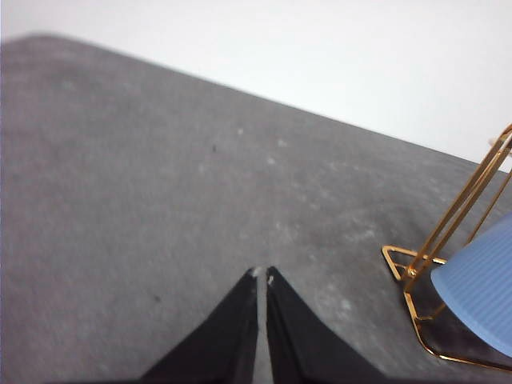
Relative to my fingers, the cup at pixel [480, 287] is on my right.
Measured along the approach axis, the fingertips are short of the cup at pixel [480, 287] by 0.108 meters.
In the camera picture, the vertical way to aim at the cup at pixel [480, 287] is down.
